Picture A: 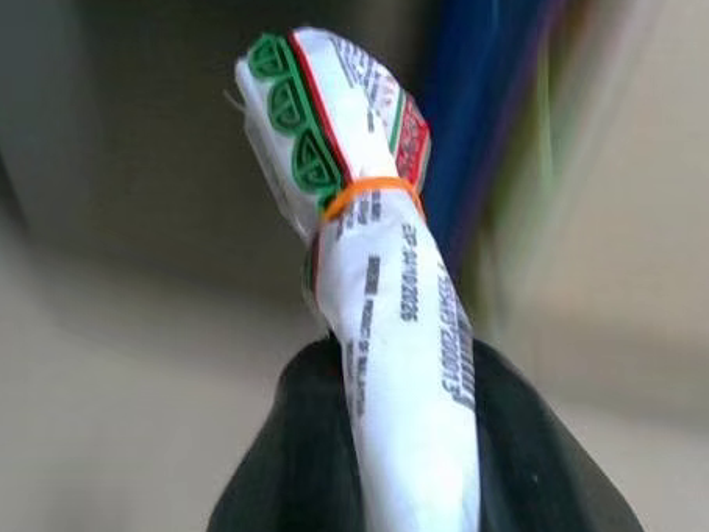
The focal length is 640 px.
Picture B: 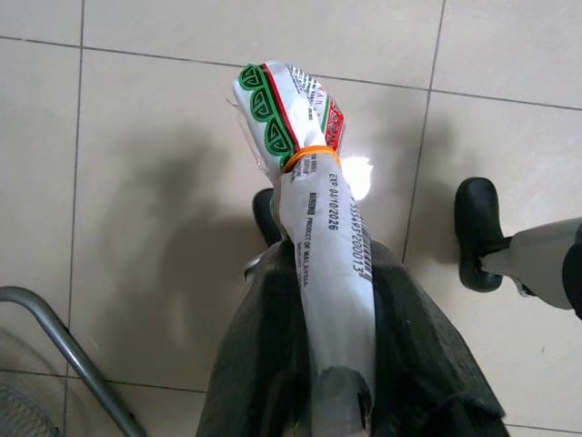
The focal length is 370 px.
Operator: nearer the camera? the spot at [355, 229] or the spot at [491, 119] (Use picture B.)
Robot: The spot at [355, 229].
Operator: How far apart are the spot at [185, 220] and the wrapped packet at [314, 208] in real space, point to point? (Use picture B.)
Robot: About 584 millimeters.
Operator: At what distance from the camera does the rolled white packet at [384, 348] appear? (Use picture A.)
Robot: About 68 millimeters.
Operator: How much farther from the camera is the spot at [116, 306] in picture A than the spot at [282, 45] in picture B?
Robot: 324 millimeters.
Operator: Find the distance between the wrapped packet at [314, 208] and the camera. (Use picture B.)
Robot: About 78 millimeters.
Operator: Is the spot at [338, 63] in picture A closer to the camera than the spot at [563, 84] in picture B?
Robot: Yes.
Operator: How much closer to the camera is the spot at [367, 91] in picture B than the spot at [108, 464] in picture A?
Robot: 170 millimeters.
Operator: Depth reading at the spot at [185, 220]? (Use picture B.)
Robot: About 629 millimeters.
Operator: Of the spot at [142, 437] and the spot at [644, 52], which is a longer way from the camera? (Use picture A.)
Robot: The spot at [142, 437].
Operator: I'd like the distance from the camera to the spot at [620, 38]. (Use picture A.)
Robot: About 567 millimeters.
